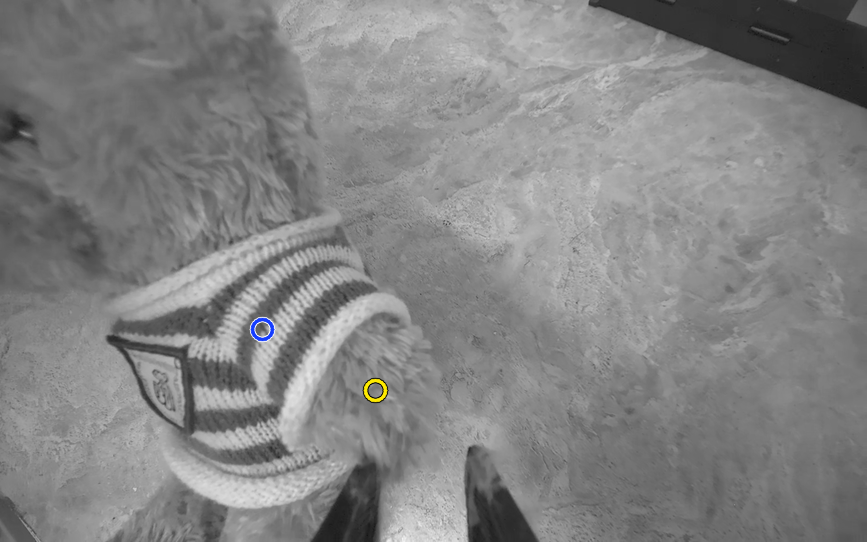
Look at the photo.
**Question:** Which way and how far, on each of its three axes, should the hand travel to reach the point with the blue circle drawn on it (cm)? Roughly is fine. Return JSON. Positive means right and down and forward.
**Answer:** {"right_cm": -4, "down_cm": -4, "forward_cm": 1}

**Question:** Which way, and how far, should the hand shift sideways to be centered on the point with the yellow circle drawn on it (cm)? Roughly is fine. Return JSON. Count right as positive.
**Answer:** {"right_cm": -1}

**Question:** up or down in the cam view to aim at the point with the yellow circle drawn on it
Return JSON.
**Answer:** {"result": "up"}

